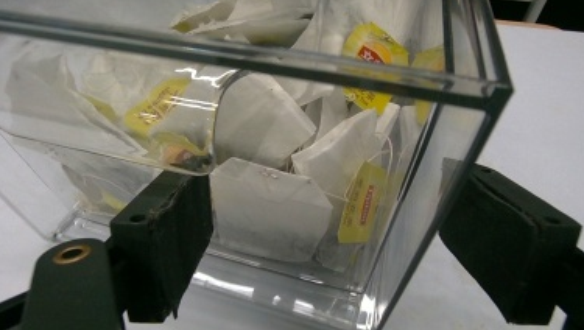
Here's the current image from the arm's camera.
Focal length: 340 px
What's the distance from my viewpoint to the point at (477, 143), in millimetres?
Somewhere near 54 mm.
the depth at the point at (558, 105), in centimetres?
That's 23.1 cm.
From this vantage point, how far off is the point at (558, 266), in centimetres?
Maybe 6.9 cm.
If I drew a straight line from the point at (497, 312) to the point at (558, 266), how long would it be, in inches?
Best guess: 3.2 in.
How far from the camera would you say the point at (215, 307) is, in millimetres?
It's roughly 138 mm from the lens.
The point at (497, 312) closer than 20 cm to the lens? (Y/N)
Y
